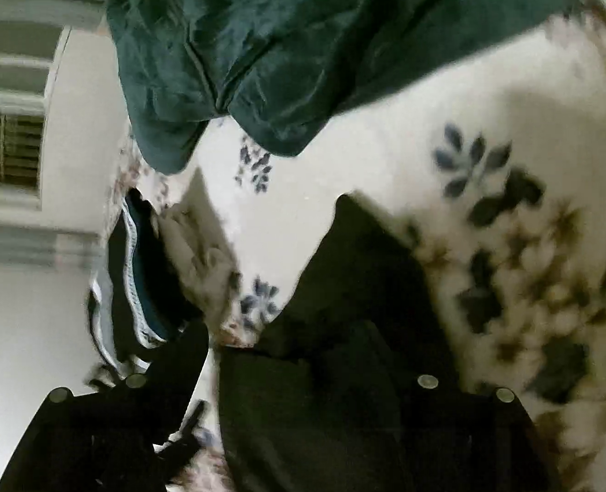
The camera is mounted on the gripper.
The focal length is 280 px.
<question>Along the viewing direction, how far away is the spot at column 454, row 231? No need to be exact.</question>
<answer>6 inches</answer>
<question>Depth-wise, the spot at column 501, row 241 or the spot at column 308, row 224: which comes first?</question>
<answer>The spot at column 501, row 241</answer>
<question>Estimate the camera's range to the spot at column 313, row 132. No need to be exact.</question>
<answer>9 inches</answer>
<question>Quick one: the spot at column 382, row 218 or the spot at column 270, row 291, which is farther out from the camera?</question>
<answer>The spot at column 270, row 291</answer>
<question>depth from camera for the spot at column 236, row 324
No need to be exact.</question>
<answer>11 inches</answer>
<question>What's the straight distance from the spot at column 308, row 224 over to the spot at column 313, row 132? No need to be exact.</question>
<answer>3 inches</answer>
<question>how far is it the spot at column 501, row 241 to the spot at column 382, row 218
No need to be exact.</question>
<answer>3 inches</answer>
